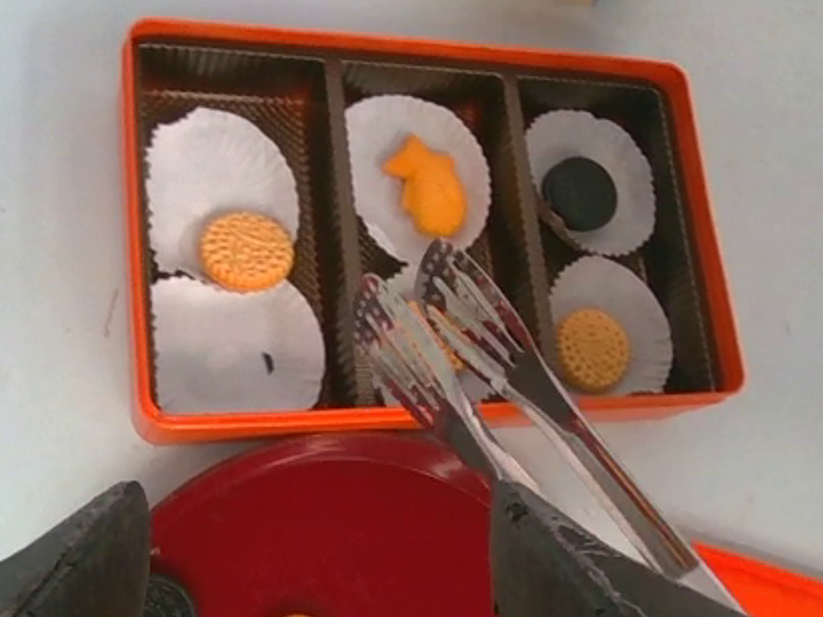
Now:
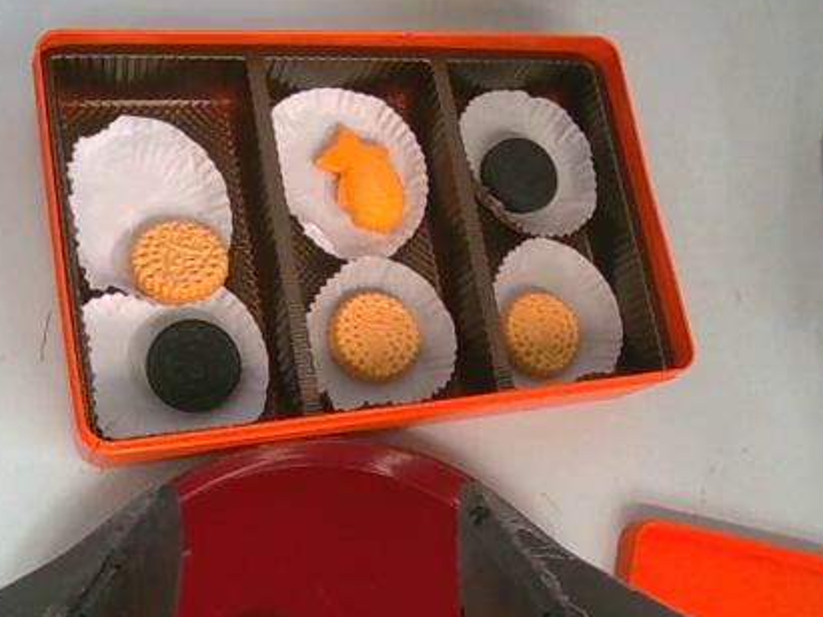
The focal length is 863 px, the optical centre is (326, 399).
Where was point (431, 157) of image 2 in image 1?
[496, 169]
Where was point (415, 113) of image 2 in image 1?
[483, 126]
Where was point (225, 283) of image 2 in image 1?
[288, 275]
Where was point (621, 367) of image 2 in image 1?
[669, 388]
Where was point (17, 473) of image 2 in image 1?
[74, 443]
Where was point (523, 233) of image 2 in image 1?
[581, 250]
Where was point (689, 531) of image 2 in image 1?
[726, 557]
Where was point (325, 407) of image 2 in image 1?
[378, 402]
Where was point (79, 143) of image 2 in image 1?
[158, 130]
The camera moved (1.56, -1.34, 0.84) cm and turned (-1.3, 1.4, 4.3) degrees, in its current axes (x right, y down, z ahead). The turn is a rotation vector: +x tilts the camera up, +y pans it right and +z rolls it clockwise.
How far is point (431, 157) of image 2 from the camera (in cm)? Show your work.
In image 1: (496, 169)
Lens distortion: small
Corrected for the turn = (496, 169) rotated by (1.3, -1.4, -4.3) degrees = (457, 138)
Shift in x = 457 − 431 = 26 px
Pixels from centre = 457 − 326 = 131 px
Depth = (focal length × move right − pixels from centre × move ahead) ÷ shift = (863 × 1.56 − 131 × 0.84) ÷ 26 = (1346.28 − 110.04) ÷ 26 = 1236.24 ÷ 26 = 47.5 cm
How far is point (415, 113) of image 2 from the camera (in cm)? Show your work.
In image 1: (483, 126)
Lens distortion: small
Corrected for the turn = (483, 126) rotated by (1.3, -1.4, -4.3) degrees = (441, 95)
Shift in x = 441 − 415 = 26 px
Pixels from centre = 441 − 326 = 115 px
Depth = (focal length × move right − pixels from centre × move ahead) ÷ shift = (863 × 1.56 − 115 × 0.84) ÷ 26 = (1346.28 − 96.6) ÷ 26 = 1249.68 ÷ 26 = 48.1 cm
